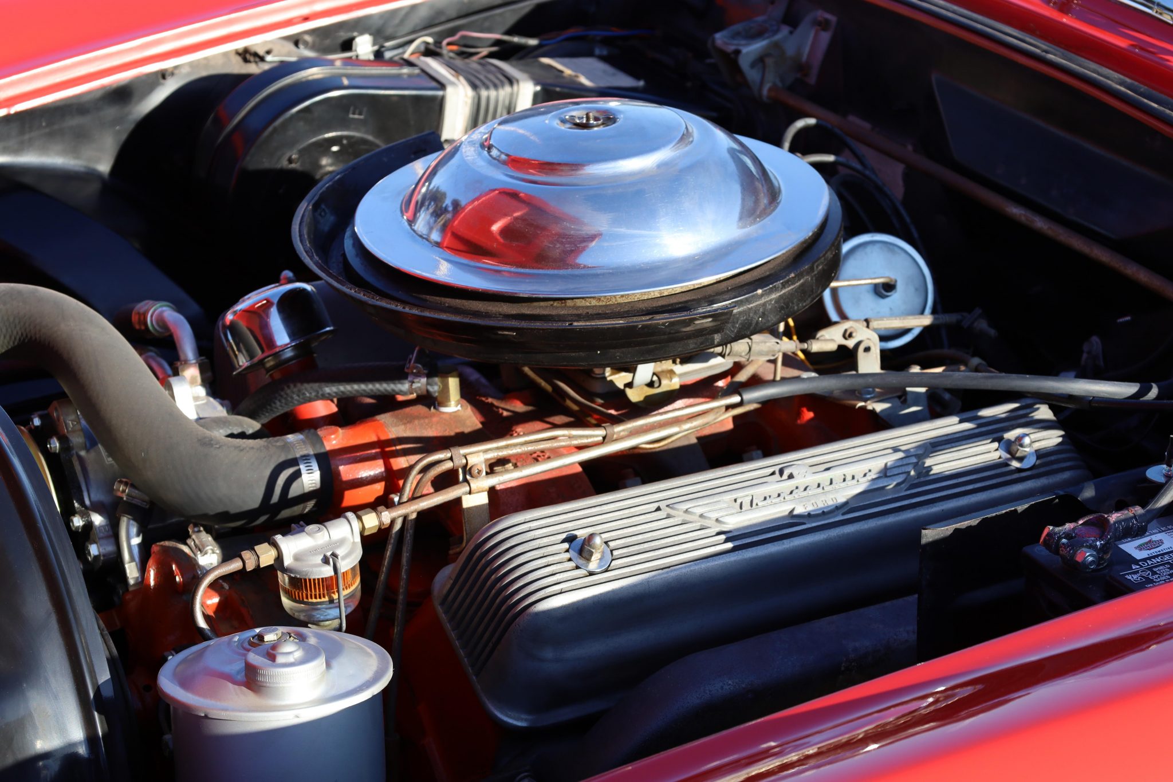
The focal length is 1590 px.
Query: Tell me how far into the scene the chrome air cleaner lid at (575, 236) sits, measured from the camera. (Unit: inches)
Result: That's 44.2 inches.
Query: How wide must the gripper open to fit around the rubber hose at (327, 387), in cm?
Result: Probably around 2.1 centimetres.
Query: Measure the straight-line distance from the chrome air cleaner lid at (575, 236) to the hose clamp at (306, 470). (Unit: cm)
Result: They're about 27.2 centimetres apart.
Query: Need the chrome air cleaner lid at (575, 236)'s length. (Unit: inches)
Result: About 15.4 inches, I think.
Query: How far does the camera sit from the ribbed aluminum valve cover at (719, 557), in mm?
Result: I'd estimate 1092 millimetres.
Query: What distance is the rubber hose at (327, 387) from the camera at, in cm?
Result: That's 123.4 centimetres.
